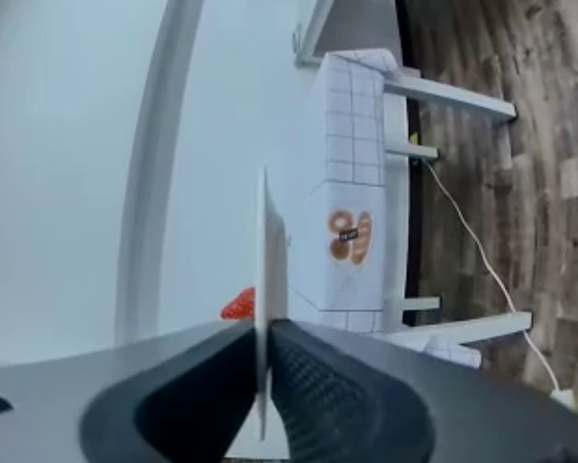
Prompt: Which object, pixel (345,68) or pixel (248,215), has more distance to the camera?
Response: Pixel (248,215)

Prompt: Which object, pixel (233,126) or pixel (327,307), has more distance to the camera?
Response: Pixel (233,126)

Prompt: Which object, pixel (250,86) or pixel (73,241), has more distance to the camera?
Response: Pixel (250,86)

